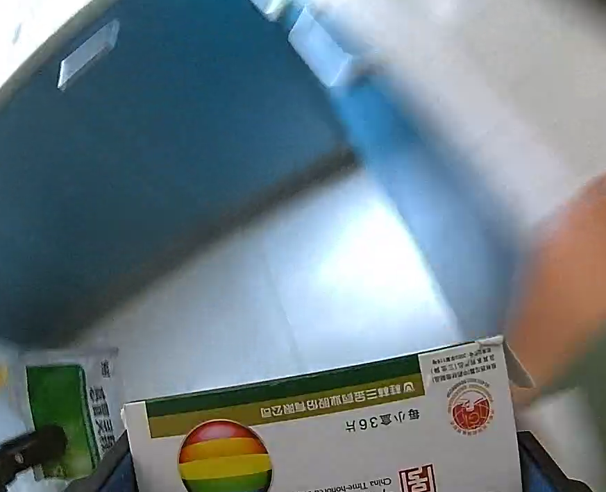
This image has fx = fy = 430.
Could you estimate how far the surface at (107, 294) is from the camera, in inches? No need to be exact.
47 in.
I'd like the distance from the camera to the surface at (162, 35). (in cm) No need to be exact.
The camera is 69 cm from the surface at (162, 35).
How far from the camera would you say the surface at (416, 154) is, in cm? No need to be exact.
Close to 36 cm.
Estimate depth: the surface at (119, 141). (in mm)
828 mm.
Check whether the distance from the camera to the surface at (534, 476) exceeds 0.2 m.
No.
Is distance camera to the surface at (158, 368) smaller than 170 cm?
Yes.
